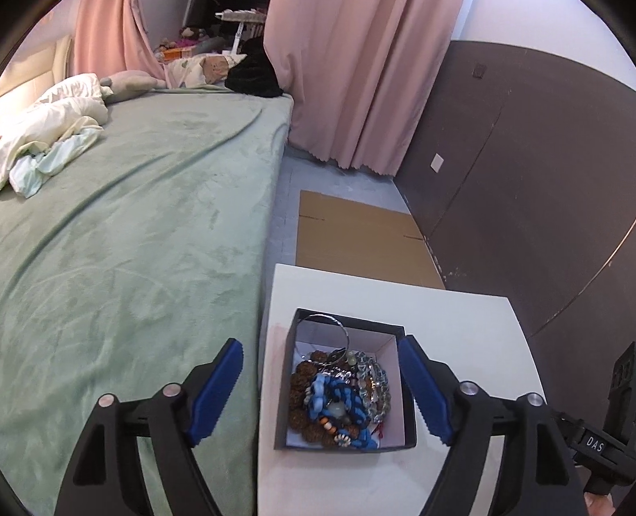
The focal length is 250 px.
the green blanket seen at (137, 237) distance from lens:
0.291 meters.
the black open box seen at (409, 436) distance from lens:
0.153 meters.
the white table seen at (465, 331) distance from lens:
0.317 meters.
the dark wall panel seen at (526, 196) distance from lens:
0.647 meters.
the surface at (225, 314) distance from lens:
0.256 meters.
